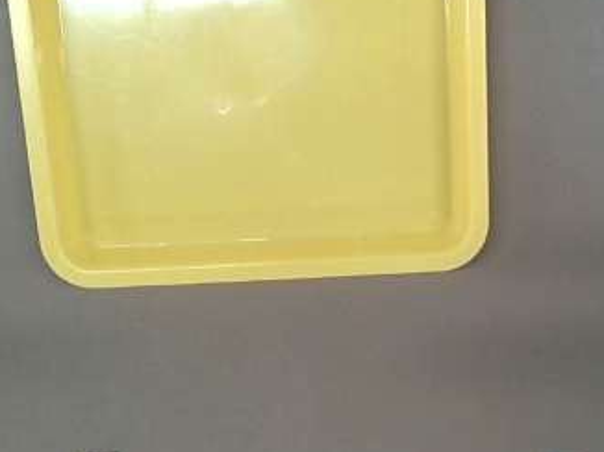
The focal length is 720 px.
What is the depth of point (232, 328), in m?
0.572
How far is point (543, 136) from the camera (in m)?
0.553
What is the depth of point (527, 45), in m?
0.540
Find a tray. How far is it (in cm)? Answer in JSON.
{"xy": [252, 82], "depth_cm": 53.9}
